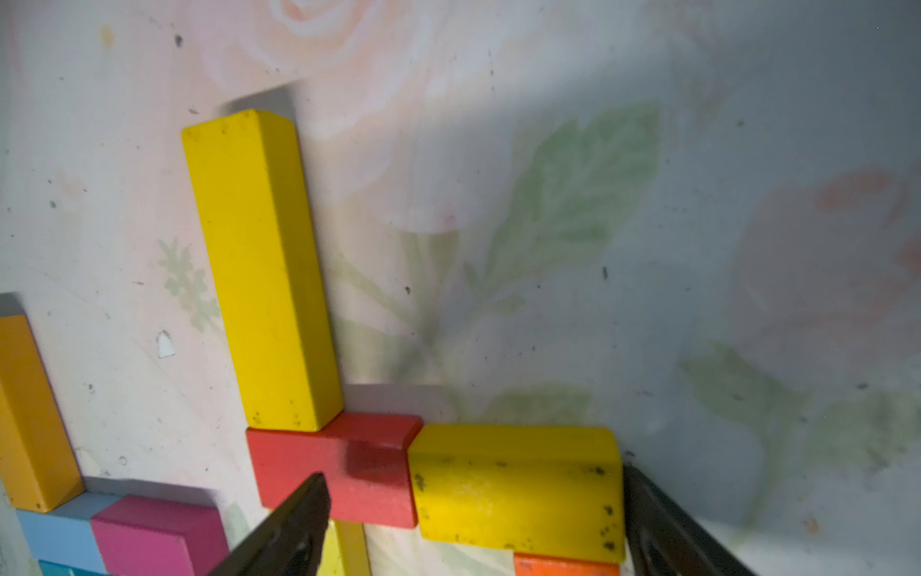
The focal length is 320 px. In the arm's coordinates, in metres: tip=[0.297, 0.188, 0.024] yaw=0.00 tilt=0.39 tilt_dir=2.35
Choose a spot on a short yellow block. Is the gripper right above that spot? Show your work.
Short yellow block: pixel (518, 493)
Spot straight below the gripper: (464, 480)
Gap right in the image ≈ 0.017 m
Gap up in the image ≈ 0.001 m
Image right, in the arm's axes = (cos(yaw), sin(yaw)) = (cos(0.00), sin(0.00)) = (1.000, 0.000)
Image up, in the arm's axes = (-sin(yaw), cos(yaw)) = (0.000, 1.000)
Move = gap right × image right + gap up × image up = 0.017 × (1.000, 0.000) + 0.001 × (0.000, 1.000) = (0.017, 0.001) m
Target = tip + move = (0.297, 0.188) + (0.017, 0.001) = (0.314, 0.189) m
Distance to move = √(0.017² + 0.001²) = 0.017 m
Lined up (within 0.02 m)? 0.017 < 0.02, so yes
